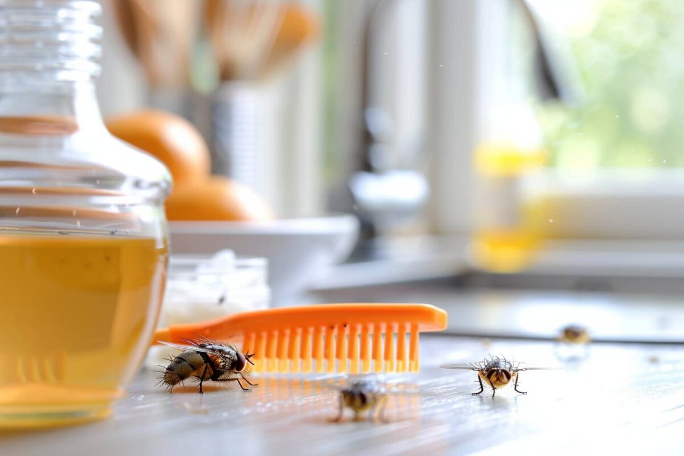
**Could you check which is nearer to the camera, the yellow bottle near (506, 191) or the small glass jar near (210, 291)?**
Of the yellow bottle near (506, 191) and the small glass jar near (210, 291), the lower depth value goes to the small glass jar.

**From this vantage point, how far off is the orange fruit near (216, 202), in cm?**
From where the picture was taken, the orange fruit near (216, 202) is about 88.6 cm away.

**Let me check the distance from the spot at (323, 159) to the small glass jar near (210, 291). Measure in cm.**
The real-world distance between the spot at (323, 159) and the small glass jar near (210, 291) is approximately 124.5 cm.

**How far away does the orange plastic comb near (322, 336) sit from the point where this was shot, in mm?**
Looking through the camera, the orange plastic comb near (322, 336) is about 600 mm away.

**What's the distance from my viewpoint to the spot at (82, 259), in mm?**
From the lens, the spot at (82, 259) is about 485 mm away.

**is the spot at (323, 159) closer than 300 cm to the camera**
yes

